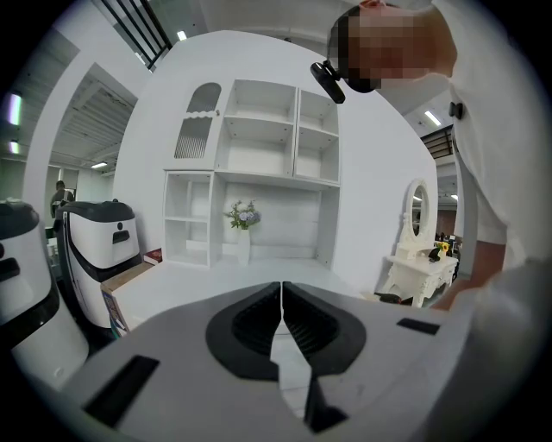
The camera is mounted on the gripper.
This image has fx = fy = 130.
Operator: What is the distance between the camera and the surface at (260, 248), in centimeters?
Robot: 89.3
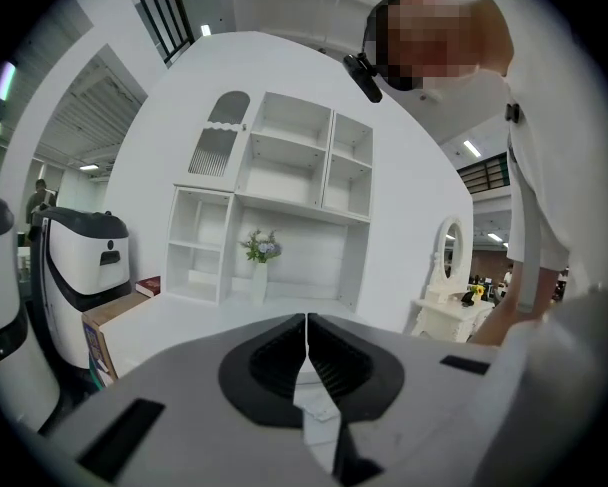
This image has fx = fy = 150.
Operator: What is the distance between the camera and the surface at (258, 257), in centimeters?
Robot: 69.6
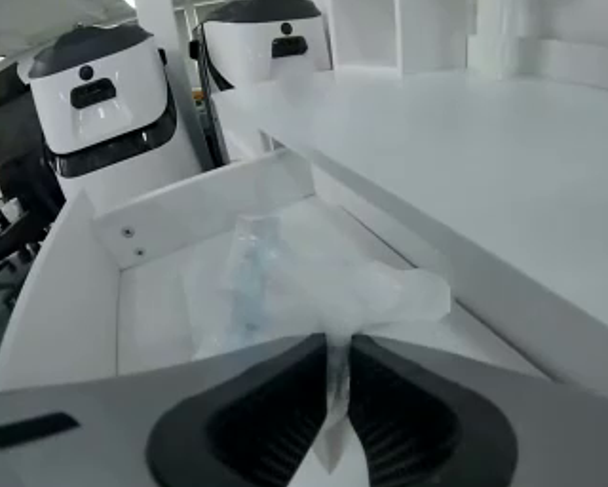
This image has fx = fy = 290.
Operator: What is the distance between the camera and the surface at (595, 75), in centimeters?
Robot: 31.6
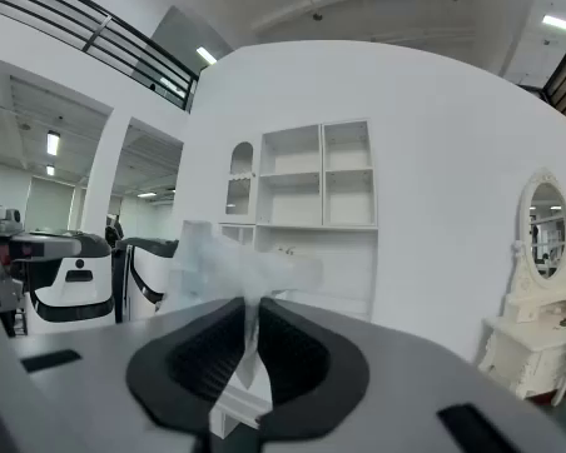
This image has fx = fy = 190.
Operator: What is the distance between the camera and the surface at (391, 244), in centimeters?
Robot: 95.6
